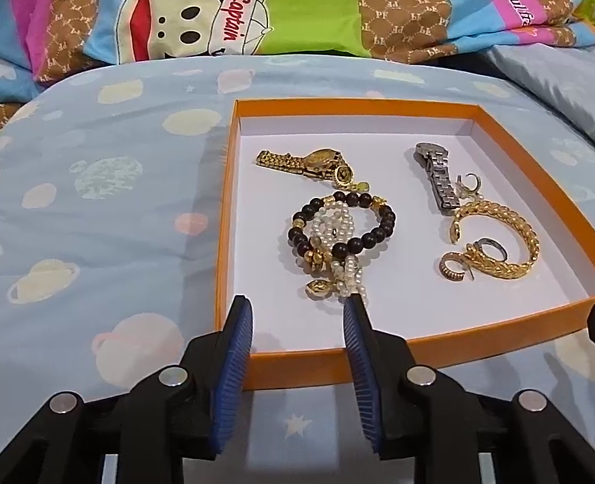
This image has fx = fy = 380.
Looking at this photo, what's the depth of the orange-rimmed white tray located at (x=425, y=344)? 0.130 metres.
Pick the nearer of the gold watch located at (x=306, y=162) and the small gold earring located at (x=455, y=267). The small gold earring.
How far does the silver watch located at (x=437, y=176) lie from the point of view of this shot? 0.241 metres.
